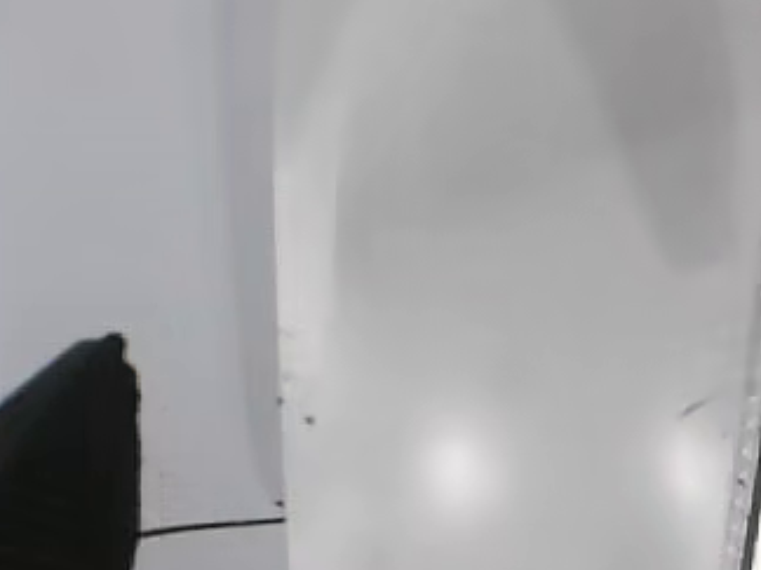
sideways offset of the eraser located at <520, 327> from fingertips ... 0.010 m right
